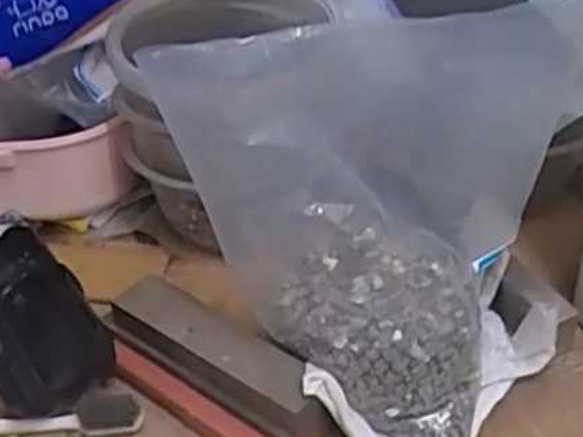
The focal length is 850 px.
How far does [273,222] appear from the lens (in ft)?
1.311

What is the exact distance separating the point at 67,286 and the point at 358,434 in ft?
0.493

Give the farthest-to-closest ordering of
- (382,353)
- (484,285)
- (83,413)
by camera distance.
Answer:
(484,285)
(83,413)
(382,353)

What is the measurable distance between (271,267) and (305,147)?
0.089m

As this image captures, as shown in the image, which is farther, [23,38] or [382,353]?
[23,38]

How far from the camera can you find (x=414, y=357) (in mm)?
338

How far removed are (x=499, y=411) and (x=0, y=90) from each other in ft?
0.972

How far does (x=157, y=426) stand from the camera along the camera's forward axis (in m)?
0.371

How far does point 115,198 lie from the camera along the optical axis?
48.8cm

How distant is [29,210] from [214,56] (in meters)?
0.219

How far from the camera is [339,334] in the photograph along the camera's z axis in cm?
34.6

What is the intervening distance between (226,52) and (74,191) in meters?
0.209

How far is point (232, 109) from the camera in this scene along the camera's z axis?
0.336m

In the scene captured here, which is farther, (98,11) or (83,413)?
(98,11)

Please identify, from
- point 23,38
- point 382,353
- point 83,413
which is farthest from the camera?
point 23,38

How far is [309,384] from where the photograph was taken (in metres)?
0.340

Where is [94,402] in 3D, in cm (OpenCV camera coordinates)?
(-8.5, 8.0, 37.0)

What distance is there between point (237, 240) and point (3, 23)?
6.40 inches

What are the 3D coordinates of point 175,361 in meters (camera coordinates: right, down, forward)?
(-0.051, 0.063, 0.375)

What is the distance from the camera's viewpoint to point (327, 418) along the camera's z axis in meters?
0.357

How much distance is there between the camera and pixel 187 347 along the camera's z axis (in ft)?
1.222

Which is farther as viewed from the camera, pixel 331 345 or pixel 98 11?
pixel 98 11

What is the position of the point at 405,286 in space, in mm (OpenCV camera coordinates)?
(52, 31, 388)
